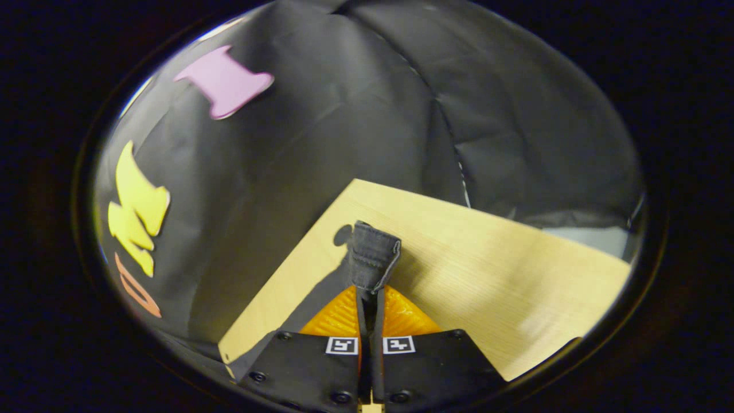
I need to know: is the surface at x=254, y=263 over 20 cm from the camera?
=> Yep
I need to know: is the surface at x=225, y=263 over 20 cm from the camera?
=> Yep
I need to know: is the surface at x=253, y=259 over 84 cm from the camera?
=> Nope
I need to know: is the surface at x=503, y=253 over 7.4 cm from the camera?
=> Yep
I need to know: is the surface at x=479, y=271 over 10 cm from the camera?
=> Yep
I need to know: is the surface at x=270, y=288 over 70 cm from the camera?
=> Nope
